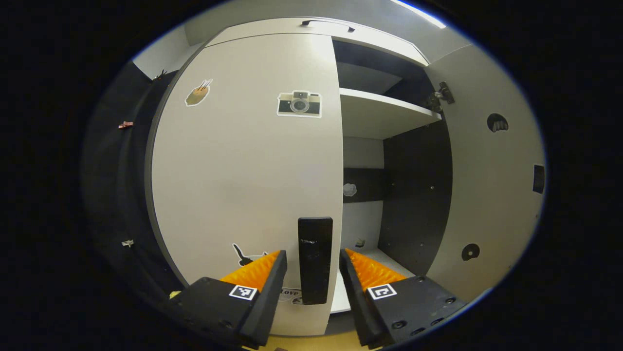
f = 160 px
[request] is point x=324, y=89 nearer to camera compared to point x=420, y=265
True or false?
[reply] true
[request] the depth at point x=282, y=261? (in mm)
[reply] 130 millimeters
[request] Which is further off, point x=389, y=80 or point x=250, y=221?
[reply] point x=389, y=80
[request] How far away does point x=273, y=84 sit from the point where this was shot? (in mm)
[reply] 161 millimeters
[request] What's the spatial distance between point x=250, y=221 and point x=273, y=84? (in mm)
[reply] 190 millimeters
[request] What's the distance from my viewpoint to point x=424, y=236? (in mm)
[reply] 284 millimeters
